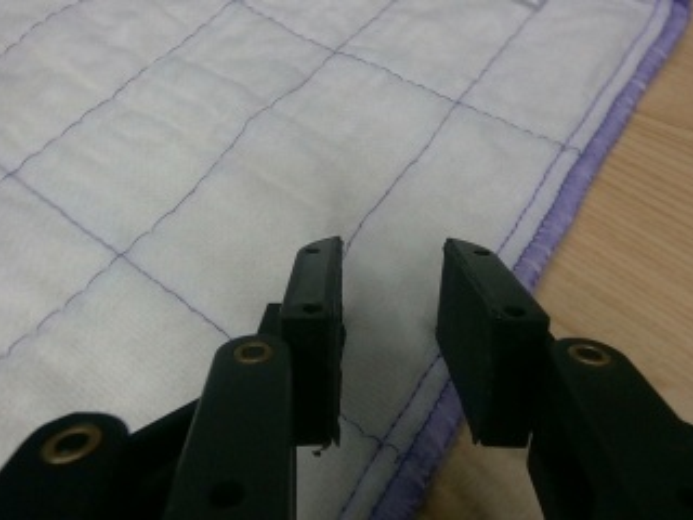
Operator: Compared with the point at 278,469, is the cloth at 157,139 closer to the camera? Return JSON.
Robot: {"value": false}
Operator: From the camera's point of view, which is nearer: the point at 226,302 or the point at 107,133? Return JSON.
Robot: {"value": "point at 226,302"}
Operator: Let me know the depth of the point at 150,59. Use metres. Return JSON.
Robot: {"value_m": 0.165}
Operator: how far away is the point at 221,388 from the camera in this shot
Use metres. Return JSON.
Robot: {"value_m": 0.061}
